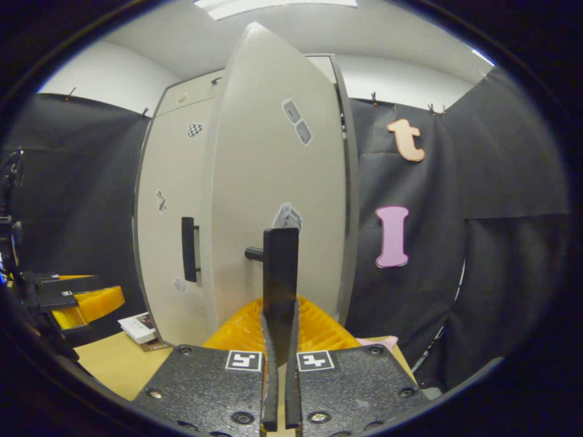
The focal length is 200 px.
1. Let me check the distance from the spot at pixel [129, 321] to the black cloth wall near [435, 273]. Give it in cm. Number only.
116.2
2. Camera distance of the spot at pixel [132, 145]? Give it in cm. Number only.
76.0
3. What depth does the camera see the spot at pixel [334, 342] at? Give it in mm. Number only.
71
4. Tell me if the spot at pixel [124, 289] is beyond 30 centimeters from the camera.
yes
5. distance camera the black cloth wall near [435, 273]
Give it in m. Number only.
0.617
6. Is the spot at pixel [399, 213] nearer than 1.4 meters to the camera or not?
yes
